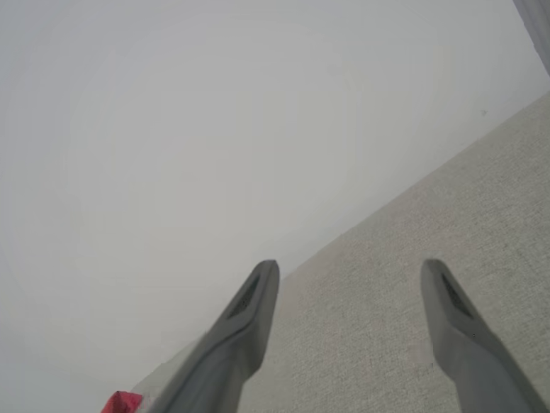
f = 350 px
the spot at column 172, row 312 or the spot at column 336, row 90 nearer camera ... The spot at column 336, row 90.
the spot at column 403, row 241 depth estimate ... 328 mm.
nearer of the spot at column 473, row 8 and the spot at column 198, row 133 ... The spot at column 473, row 8.
